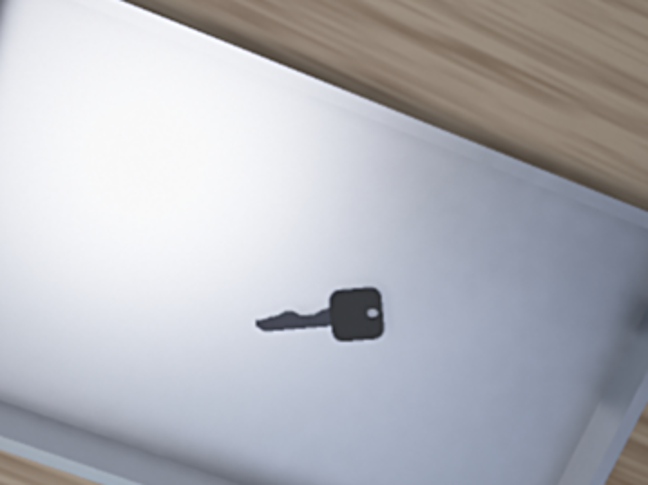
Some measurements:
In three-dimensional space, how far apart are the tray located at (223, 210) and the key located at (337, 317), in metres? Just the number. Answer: 0.058
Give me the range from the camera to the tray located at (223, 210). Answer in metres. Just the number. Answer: 0.243
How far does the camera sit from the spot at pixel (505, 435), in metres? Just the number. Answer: 0.251
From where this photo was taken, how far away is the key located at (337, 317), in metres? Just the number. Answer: 0.244
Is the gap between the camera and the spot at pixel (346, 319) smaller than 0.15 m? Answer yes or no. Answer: no
